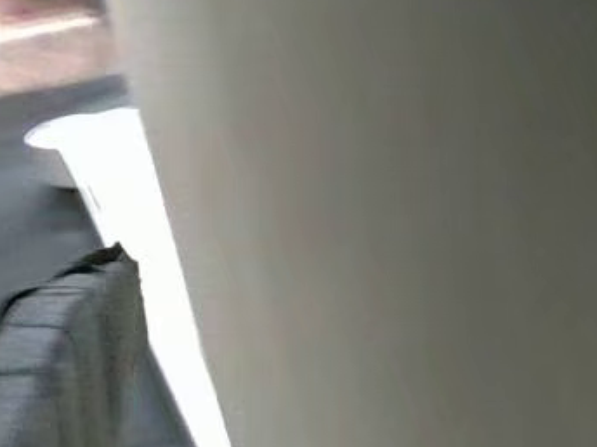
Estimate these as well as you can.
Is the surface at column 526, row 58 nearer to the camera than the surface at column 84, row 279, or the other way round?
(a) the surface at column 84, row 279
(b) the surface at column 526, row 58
(b)
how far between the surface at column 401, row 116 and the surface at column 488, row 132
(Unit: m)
0.006 metres
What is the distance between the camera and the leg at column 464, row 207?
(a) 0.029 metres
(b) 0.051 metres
(b)
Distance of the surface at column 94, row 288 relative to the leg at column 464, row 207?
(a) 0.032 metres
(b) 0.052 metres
(b)
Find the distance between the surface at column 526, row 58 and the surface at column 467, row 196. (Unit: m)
0.011 metres
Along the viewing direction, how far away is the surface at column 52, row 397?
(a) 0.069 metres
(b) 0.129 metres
(a)
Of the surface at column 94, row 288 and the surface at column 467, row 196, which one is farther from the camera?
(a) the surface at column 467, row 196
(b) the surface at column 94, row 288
(b)
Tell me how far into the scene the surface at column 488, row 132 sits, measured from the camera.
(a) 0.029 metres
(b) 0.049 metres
(b)
